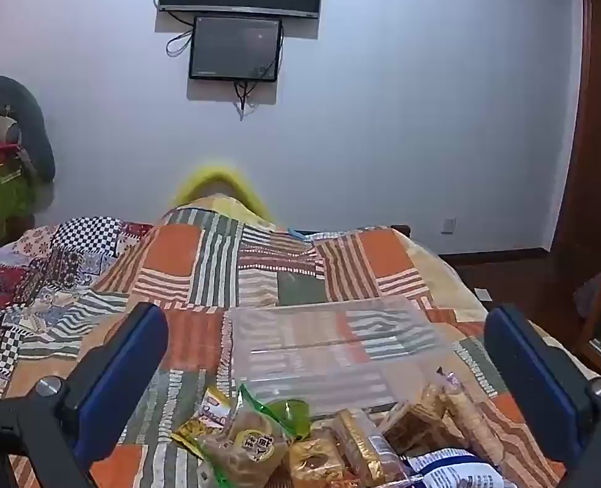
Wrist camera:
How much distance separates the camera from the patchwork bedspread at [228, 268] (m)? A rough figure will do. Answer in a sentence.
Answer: The patchwork bedspread at [228, 268] appears at a camera distance of 0.8 m.
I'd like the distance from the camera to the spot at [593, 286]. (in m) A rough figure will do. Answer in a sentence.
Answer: The z-distance from the camera to the spot at [593, 286] is 1.5 m.
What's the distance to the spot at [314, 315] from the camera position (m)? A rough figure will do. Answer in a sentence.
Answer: In camera coordinates, the spot at [314, 315] has a depth of 0.6 m.
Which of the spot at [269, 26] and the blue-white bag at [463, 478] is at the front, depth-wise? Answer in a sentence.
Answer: Of the spot at [269, 26] and the blue-white bag at [463, 478], the one in front from the camera's view is the blue-white bag at [463, 478].
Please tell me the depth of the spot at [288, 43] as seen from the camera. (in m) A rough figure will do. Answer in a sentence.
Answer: The photo places the spot at [288, 43] at a depth of 1.6 m.
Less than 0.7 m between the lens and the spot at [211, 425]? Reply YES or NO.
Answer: YES
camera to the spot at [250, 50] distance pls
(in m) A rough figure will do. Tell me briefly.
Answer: The depth at the spot at [250, 50] is 1.5 m.
